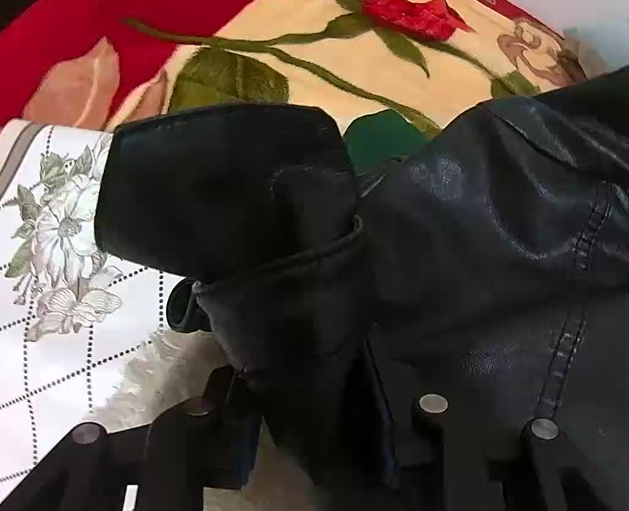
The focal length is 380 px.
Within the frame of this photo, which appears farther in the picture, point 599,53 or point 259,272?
point 599,53

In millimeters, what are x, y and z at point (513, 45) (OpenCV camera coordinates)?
(337, -344, 493)

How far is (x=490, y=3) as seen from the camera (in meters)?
0.56

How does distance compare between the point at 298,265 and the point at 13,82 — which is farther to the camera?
the point at 13,82

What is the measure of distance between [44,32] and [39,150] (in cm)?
18.8

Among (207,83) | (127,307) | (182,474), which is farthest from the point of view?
(207,83)

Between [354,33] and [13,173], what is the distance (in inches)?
16.01

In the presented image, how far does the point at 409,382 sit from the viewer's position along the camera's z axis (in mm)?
87

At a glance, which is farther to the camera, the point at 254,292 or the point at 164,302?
the point at 164,302

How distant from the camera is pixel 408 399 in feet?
0.27

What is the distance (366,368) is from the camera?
3.62 inches

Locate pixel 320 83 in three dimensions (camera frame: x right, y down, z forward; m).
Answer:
(0.008, -0.178, 0.362)

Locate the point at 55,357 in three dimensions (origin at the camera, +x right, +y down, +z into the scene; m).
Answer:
(-0.184, 0.076, 0.217)

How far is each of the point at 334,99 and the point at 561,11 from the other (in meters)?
0.65

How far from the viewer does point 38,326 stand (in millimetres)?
219

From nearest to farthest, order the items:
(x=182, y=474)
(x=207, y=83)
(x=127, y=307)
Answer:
(x=182, y=474) → (x=127, y=307) → (x=207, y=83)

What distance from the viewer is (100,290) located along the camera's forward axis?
0.785ft

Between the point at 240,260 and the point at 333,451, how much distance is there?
0.196ft

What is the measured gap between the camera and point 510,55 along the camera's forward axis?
1.561 ft

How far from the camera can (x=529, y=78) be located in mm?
463

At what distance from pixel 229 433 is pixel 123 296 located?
0.660 feet

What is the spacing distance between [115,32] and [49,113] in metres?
0.13

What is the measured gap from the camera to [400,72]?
40.0 centimetres
